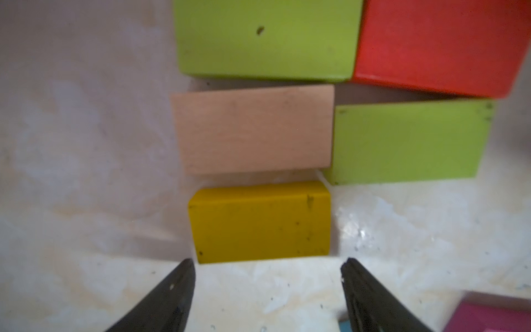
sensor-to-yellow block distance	0.08 metres
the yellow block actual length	0.06 metres
